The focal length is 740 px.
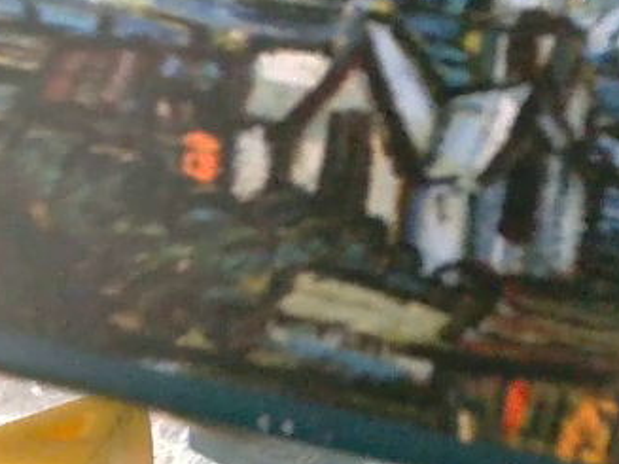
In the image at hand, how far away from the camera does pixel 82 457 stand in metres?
0.076

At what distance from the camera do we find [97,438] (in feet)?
0.264

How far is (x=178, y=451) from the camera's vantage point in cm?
12.4

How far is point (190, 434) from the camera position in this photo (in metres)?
0.120

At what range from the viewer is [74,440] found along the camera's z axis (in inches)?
3.17

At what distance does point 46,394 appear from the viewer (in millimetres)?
127
